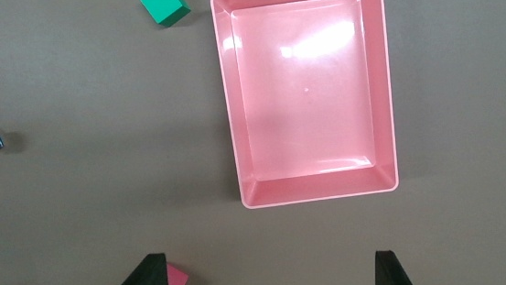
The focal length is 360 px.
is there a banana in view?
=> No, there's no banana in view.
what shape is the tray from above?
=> It's a rectangle with rounded corners.
Compute the left/right, up/down and forward/back components of the move to the pink tray at (x=384, y=90), in the hand frame. Measure in centimeters. Format: JSON Positive means left and down and forward.
=> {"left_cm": -14.8, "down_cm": -7.3, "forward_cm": 37.4}
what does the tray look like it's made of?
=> shiny plastic
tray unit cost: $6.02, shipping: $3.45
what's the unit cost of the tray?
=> $6.02
